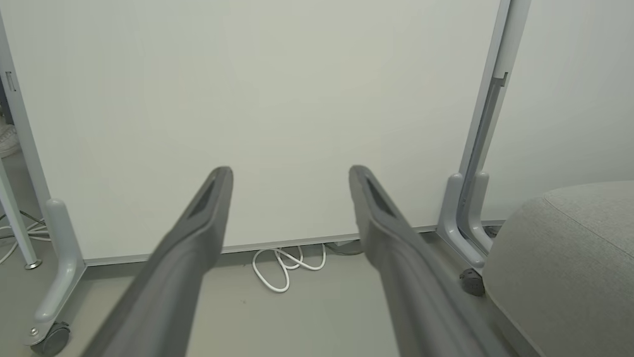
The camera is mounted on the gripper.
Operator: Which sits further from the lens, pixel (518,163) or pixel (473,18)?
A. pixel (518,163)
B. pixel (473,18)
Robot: A
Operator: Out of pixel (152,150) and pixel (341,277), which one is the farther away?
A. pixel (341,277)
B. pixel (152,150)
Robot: A
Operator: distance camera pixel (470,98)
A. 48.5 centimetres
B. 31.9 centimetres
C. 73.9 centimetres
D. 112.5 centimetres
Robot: C
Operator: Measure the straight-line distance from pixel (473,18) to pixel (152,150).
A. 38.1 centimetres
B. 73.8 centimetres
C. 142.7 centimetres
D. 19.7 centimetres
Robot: B
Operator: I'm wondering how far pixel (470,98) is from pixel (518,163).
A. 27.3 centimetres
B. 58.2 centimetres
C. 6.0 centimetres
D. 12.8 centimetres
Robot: A
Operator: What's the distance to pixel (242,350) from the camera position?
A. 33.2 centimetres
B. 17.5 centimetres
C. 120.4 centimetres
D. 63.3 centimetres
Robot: D
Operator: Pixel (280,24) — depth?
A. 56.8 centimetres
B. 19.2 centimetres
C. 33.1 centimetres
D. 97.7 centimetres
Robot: A
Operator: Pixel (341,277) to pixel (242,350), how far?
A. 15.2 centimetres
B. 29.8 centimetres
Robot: B
